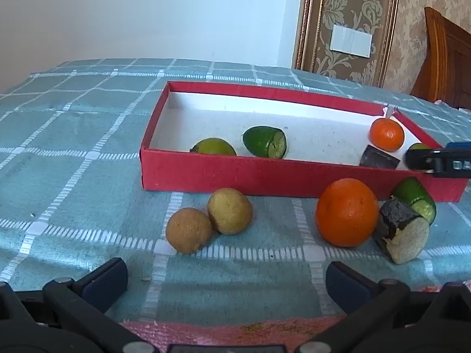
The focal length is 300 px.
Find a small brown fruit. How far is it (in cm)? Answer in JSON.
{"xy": [189, 230], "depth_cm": 16.0}
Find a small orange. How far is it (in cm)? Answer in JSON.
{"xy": [387, 134], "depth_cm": 30.9}
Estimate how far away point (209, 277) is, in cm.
15.6
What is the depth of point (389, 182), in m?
0.215
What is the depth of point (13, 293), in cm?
7.5
